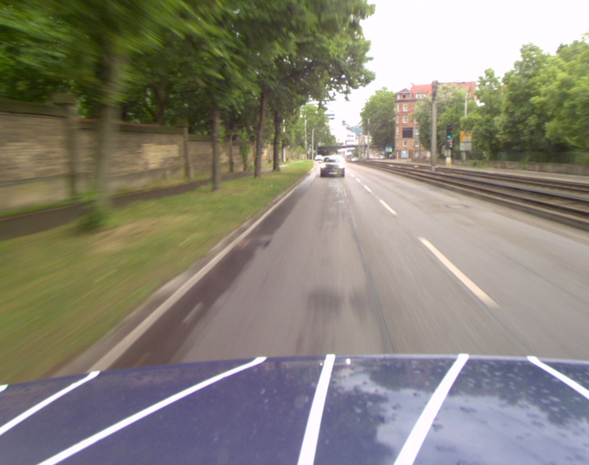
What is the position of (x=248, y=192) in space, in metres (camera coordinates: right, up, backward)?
(-1.66, 1.56, -15.17)

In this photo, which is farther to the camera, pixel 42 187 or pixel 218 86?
pixel 218 86

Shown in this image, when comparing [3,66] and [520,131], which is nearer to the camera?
[3,66]

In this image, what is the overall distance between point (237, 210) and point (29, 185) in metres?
5.12

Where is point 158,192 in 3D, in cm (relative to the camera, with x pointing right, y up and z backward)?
(-523, 164, -1597)

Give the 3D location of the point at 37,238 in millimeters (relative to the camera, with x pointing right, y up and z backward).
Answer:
(-4694, -31, -7934)

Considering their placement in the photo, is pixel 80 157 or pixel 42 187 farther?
pixel 80 157

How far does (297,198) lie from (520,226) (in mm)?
8245

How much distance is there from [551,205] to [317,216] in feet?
24.4

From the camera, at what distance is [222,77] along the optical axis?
43.1 feet

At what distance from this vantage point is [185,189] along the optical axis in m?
17.1

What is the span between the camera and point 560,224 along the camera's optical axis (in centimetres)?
775

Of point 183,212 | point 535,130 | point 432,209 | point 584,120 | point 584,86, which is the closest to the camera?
point 183,212

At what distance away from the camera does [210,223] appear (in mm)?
8504

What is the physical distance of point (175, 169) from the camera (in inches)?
742

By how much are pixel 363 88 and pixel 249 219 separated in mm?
14915

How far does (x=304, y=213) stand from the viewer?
36.0 ft

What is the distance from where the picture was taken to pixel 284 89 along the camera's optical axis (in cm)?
1987

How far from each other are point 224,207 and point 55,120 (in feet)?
16.2

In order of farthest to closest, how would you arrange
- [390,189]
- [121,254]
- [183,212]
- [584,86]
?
[584,86] → [390,189] → [183,212] → [121,254]

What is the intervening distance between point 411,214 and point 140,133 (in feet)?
35.0

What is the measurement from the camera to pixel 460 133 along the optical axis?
56.0 m

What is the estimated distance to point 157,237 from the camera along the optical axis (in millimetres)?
7577
